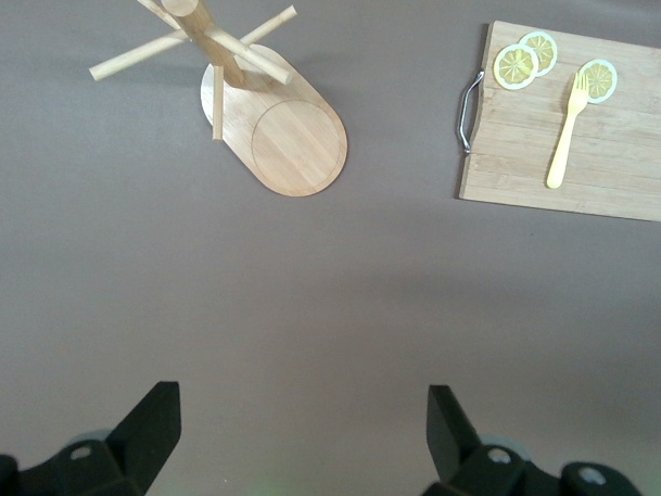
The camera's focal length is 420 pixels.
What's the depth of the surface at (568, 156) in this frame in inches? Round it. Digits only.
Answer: 24
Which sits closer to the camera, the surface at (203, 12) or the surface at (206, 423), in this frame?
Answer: surface at (203, 12)
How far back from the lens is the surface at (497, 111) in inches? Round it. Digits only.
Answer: 23
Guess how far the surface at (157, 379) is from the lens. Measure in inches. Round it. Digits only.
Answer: 25
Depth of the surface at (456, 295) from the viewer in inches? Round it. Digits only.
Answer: 25
